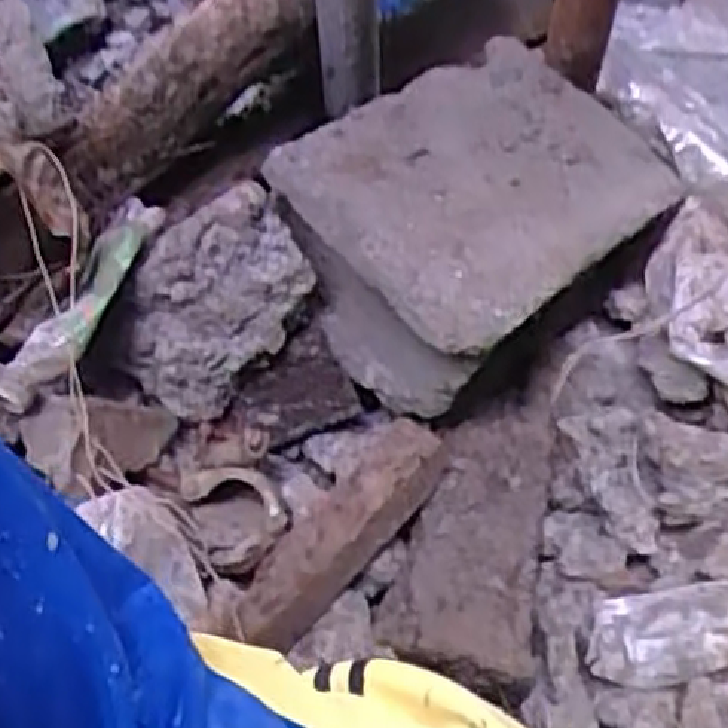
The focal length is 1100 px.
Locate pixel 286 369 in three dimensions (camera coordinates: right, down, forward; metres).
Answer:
(-0.059, 0.004, 0.830)

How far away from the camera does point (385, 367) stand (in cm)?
81.4

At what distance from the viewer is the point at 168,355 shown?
31.92 inches

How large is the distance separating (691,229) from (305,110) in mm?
365

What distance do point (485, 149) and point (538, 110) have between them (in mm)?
68

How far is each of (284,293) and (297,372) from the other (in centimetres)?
7.3

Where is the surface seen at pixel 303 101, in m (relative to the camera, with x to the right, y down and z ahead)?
(-0.056, -0.243, 1.006)

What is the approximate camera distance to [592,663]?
30.25 inches

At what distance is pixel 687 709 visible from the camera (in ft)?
2.529

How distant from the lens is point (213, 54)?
0.845 metres

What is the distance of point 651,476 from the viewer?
83.5 cm

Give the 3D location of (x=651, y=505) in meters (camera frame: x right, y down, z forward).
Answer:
(0.215, 0.106, 0.840)

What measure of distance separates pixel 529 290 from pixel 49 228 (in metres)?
0.329

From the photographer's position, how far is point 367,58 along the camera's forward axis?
85.5 cm

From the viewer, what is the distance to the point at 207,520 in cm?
81.7

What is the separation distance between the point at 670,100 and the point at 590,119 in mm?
153

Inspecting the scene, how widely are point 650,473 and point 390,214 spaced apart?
283 millimetres

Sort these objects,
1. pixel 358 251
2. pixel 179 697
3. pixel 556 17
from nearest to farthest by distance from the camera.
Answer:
1. pixel 179 697
2. pixel 358 251
3. pixel 556 17

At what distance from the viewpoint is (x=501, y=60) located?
2.848 ft

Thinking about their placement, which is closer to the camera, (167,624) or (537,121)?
(167,624)

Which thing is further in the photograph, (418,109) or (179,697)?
(418,109)

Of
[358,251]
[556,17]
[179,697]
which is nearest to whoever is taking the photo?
[179,697]

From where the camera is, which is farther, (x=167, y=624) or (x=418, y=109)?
(x=418, y=109)
